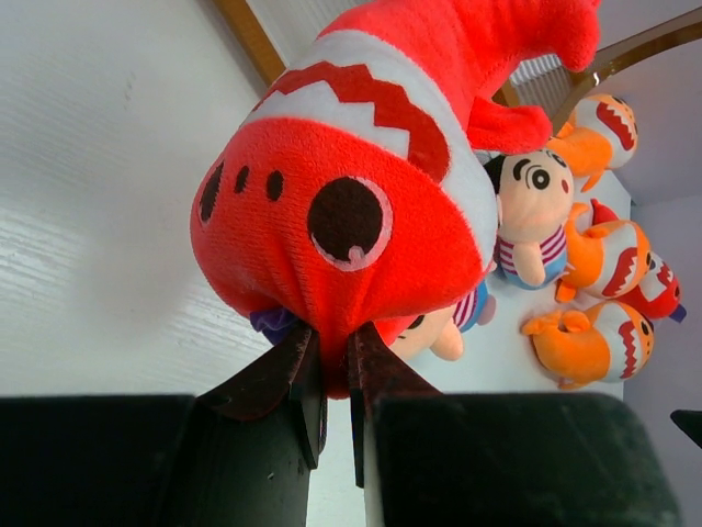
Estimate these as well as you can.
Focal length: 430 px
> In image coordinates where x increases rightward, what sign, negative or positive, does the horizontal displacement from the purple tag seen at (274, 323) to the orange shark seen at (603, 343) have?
positive
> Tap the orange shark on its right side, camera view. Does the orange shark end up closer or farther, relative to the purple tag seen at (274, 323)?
closer
